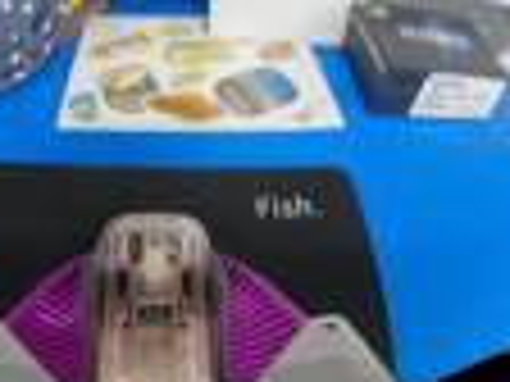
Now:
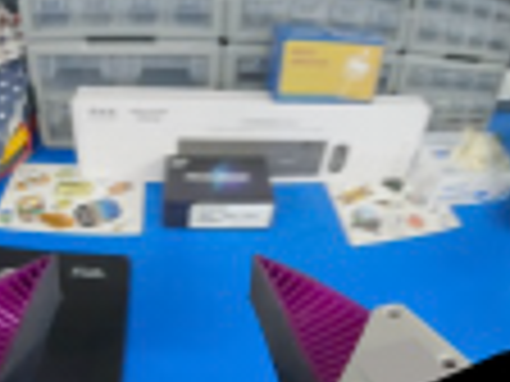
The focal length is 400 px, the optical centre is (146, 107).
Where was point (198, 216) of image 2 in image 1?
[425, 96]
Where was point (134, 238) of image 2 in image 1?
[337, 135]
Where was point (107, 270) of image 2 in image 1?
[317, 199]
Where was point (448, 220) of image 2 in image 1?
out of view
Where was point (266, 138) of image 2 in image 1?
out of view
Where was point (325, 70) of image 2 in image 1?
out of view
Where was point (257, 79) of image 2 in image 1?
out of view
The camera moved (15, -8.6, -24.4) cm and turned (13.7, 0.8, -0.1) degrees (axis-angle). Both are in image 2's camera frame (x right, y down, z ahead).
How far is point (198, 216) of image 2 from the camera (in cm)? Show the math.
In image 1: (425, 96)
Lens distortion: too large to triangulate
Depth by eye ≈ 49.9 cm
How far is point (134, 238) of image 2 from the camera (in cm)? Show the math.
In image 1: (337, 135)
Lens distortion: too large to triangulate
Depth by eye ≈ 50.1 cm
